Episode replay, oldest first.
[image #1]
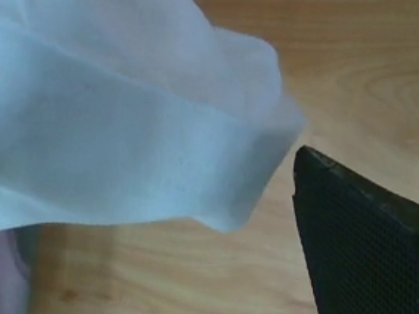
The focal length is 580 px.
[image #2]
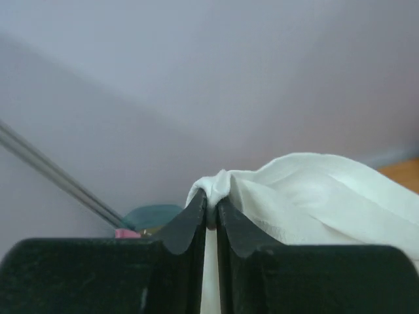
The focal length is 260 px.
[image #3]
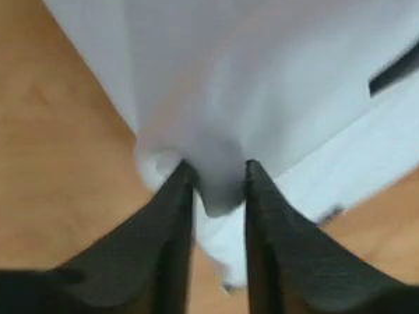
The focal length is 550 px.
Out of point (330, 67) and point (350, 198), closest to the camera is point (330, 67).
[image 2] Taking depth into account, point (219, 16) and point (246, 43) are 7 cm apart.
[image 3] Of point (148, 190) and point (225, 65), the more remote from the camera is point (148, 190).
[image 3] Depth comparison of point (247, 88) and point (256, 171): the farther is point (247, 88).
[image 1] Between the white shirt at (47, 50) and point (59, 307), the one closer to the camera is the white shirt at (47, 50).
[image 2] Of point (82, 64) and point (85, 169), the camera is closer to point (82, 64).
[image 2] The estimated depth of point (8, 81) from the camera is 49 cm.
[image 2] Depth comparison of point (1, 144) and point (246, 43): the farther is point (1, 144).
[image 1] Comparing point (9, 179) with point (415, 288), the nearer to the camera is point (415, 288).
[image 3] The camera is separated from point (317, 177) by 27 cm.
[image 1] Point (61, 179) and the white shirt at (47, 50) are 3 cm apart.
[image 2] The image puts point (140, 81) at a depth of 51 cm.
